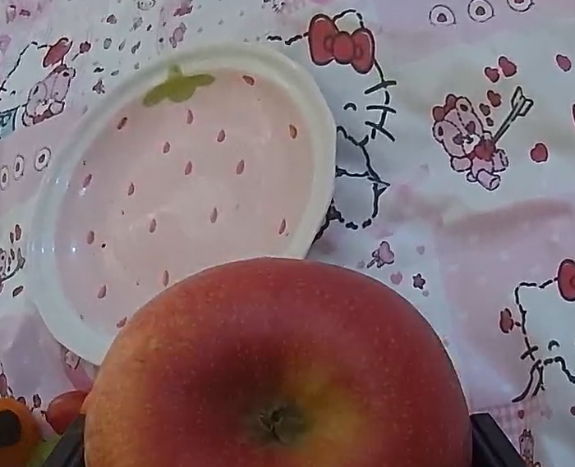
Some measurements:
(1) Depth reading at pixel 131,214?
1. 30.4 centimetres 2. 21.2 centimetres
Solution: 1
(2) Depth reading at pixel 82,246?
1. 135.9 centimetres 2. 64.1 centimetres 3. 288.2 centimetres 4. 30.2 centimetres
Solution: 4
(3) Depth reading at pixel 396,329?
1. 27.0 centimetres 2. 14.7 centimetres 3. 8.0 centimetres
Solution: 3
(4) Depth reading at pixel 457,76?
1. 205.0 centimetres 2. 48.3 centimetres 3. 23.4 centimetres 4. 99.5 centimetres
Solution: 3
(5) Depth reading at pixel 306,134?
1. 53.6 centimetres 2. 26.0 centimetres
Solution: 2
